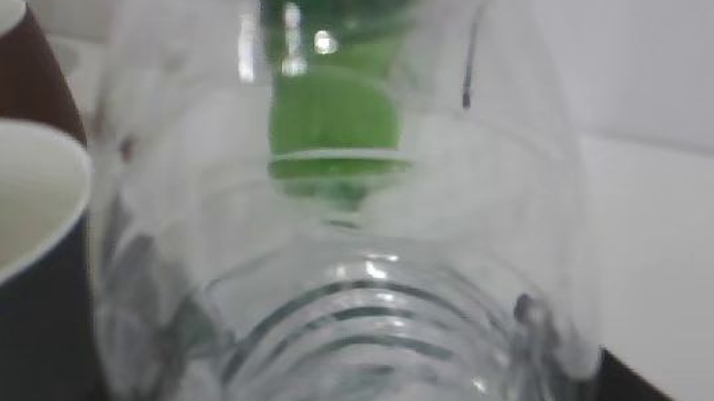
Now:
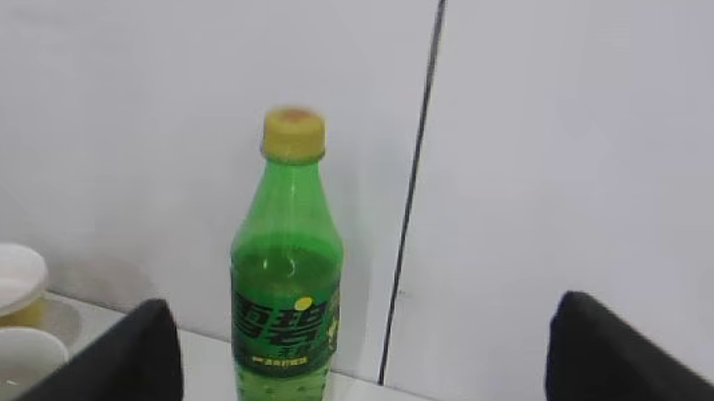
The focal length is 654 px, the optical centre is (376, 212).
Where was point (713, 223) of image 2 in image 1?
out of view
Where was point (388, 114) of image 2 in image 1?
out of view
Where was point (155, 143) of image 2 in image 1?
out of view
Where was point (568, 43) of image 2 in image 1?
out of view
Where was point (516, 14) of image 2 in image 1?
out of view
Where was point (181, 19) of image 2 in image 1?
out of view
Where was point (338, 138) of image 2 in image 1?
out of view
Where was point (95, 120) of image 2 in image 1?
out of view
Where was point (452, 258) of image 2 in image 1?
out of view
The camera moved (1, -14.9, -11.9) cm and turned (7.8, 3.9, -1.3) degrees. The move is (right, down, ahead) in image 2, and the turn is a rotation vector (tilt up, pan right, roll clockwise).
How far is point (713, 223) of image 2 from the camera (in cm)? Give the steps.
In image 1: out of view, so can't triangulate
Depth by eye ≈ 37.7 cm
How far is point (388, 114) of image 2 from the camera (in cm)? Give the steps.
In image 1: out of view, so can't triangulate
Depth by eye ≈ 39.2 cm
